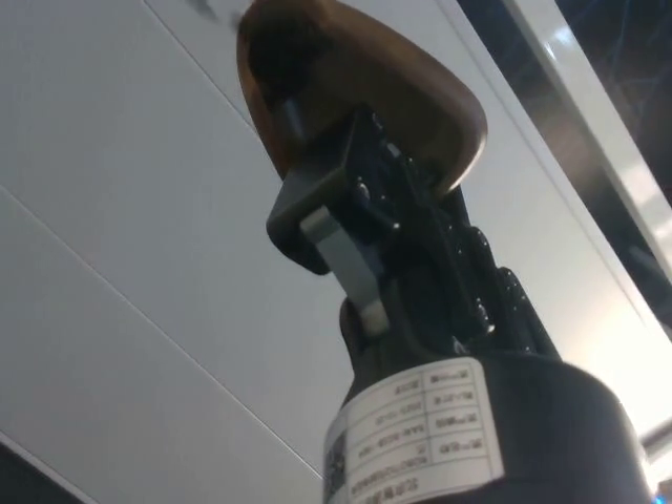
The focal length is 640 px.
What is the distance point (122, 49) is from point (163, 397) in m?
0.683

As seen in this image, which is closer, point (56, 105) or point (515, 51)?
point (56, 105)

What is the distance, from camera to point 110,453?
135.6 centimetres

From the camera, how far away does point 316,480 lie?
57.02 inches

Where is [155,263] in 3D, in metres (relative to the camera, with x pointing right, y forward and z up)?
(-0.351, 1.235, 0.001)

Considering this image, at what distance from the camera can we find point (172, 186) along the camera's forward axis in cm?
119.1

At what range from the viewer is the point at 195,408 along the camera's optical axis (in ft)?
4.426

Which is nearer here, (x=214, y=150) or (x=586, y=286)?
(x=214, y=150)

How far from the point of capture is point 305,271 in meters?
1.273

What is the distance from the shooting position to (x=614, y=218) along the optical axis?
229.4cm

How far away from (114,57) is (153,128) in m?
0.133

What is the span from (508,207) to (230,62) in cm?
64.8

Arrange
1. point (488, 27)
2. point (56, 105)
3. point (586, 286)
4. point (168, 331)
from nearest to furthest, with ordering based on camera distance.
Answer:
point (56, 105)
point (168, 331)
point (586, 286)
point (488, 27)

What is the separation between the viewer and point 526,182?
1364 mm

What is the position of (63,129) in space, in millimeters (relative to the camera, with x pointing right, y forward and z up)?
(-484, 1136, 236)

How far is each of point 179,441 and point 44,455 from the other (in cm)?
27.3

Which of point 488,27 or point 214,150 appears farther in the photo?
point 488,27

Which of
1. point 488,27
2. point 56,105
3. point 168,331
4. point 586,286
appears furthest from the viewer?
point 488,27

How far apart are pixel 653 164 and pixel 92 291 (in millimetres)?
1968

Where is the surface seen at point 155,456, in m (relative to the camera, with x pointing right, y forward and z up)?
(-0.388, 1.372, -0.411)

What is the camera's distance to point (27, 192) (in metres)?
1.164

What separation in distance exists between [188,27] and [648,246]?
175.2 centimetres

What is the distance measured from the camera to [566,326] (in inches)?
56.03
